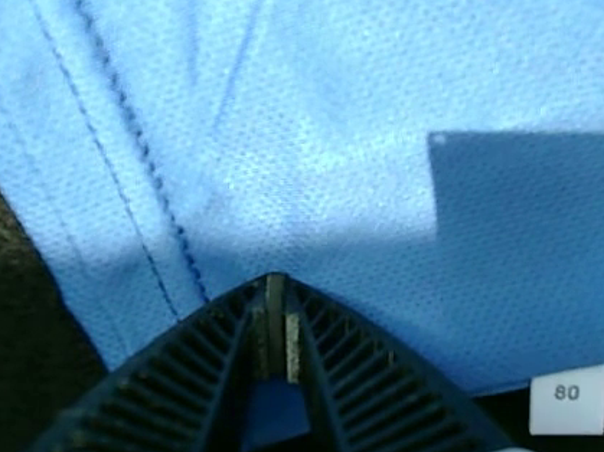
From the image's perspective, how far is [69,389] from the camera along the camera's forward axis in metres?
0.142

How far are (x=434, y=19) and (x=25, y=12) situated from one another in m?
0.071

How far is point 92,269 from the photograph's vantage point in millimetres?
129

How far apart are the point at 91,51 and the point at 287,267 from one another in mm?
52

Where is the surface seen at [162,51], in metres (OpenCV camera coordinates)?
(-0.025, -0.031, 0.116)

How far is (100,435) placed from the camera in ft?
0.293

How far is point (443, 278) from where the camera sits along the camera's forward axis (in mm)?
127

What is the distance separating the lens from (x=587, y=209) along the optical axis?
0.122 meters

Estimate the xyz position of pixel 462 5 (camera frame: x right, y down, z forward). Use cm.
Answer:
(2.8, -3.8, 11.0)

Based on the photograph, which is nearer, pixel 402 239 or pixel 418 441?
pixel 418 441

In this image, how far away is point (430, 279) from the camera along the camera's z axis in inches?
4.96

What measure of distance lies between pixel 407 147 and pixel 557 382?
0.058 metres

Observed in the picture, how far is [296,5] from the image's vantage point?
112 mm

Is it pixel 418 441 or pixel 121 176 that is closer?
pixel 418 441

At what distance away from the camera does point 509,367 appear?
0.131 metres

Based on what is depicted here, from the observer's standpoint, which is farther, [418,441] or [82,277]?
[82,277]

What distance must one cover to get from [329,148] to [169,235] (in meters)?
0.034

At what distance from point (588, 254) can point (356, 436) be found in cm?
6.4

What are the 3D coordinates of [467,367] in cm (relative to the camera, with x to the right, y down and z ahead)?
(3.3, 2.8, 13.1)

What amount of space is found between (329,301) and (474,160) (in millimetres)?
37

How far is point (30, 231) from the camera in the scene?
0.417 ft
